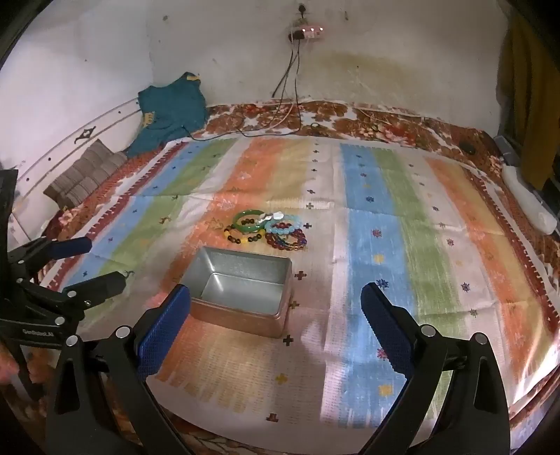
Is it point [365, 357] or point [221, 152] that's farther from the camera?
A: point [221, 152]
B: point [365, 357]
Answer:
A
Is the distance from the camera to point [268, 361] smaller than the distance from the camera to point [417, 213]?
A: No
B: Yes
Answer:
B
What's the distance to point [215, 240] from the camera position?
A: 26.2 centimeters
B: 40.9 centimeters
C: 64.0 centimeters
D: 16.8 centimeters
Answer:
B
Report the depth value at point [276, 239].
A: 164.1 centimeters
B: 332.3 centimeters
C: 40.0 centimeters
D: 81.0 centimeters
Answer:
C
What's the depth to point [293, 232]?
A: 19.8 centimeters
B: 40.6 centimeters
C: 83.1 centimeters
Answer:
B
